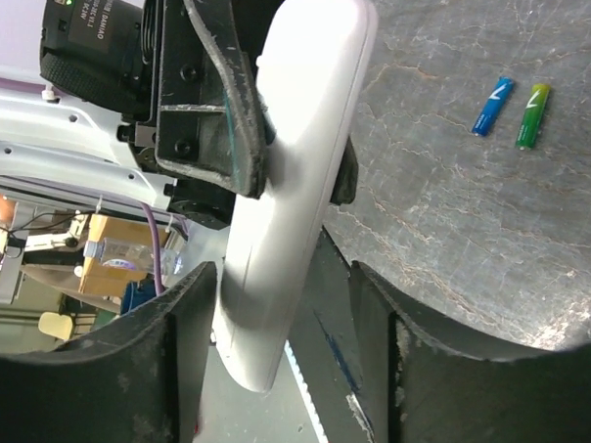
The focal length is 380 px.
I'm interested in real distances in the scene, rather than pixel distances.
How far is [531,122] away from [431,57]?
0.437ft

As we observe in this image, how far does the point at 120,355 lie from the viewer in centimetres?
6.5

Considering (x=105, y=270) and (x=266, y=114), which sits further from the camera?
(x=105, y=270)

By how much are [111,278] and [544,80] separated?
0.860 m

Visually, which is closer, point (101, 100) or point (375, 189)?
point (101, 100)

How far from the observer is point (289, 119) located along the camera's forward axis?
10.2cm

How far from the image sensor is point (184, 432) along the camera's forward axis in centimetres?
9.9

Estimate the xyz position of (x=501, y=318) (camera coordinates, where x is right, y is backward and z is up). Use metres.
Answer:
(0.133, -0.247, -0.062)

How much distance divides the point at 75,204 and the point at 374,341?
0.745m

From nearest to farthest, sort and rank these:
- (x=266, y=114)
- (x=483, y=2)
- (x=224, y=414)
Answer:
(x=266, y=114) → (x=483, y=2) → (x=224, y=414)

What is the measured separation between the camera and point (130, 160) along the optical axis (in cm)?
30.6

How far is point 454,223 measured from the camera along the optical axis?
29.1 centimetres

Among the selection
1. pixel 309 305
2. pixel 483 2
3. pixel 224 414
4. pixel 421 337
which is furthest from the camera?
pixel 224 414

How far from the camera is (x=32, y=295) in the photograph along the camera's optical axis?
4804mm

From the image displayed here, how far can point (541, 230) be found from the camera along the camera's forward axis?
0.239m

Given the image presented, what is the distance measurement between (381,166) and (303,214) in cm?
27.8

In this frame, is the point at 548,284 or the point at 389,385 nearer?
the point at 389,385

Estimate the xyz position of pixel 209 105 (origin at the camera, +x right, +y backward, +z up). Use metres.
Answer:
(-0.032, -0.142, 0.044)

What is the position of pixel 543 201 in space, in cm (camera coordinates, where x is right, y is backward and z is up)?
(15.6, -24.2, 1.2)

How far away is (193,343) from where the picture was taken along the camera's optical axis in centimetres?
11.0

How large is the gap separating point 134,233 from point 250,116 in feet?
2.489

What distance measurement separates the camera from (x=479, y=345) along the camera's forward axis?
0.070 metres

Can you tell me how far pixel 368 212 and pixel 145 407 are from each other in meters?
0.318
